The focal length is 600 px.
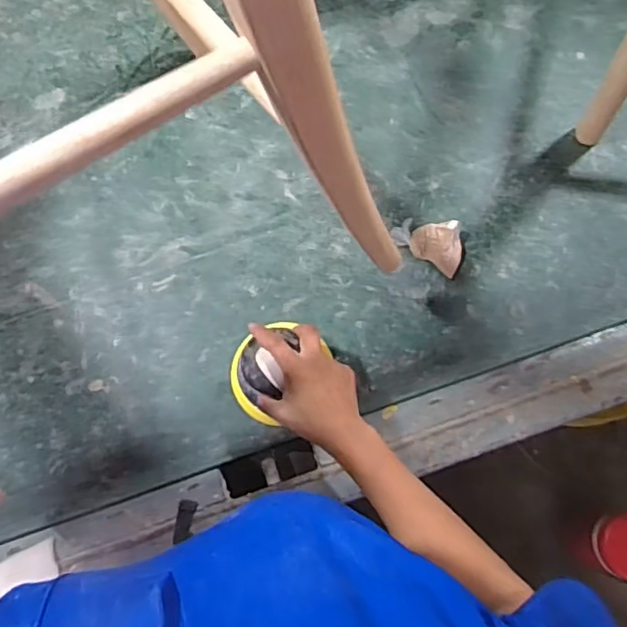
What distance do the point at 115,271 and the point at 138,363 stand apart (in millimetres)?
122

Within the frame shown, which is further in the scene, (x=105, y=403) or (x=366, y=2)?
(x=366, y=2)

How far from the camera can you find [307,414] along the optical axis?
59.5 centimetres

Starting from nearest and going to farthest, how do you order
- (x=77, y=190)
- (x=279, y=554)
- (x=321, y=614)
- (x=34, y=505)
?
(x=321, y=614), (x=279, y=554), (x=34, y=505), (x=77, y=190)

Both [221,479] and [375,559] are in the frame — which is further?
[221,479]

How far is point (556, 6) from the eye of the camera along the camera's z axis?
0.818 m

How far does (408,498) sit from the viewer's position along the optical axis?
52.8cm

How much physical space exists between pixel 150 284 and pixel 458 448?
1.365ft

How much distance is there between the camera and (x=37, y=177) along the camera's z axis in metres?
0.343

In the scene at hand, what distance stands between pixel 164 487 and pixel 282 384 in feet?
0.669

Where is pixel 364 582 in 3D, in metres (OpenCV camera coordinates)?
(0.025, 0.130, 0.292)

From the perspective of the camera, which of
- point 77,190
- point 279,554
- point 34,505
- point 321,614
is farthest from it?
point 77,190

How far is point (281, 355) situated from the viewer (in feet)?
1.987

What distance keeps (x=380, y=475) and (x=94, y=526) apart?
1.130ft

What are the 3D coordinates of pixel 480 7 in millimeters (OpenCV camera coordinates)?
(225, -412, 814)

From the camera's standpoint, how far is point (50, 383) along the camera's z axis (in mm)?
714

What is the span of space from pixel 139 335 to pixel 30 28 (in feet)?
1.520

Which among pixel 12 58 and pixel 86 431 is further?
pixel 12 58

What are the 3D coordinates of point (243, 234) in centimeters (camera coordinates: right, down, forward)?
(-8.8, -9.8, 75.6)

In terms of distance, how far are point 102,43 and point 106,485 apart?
0.581 m

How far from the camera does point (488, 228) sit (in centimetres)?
74.8

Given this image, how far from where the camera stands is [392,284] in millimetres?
737

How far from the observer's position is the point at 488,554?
1.584 feet
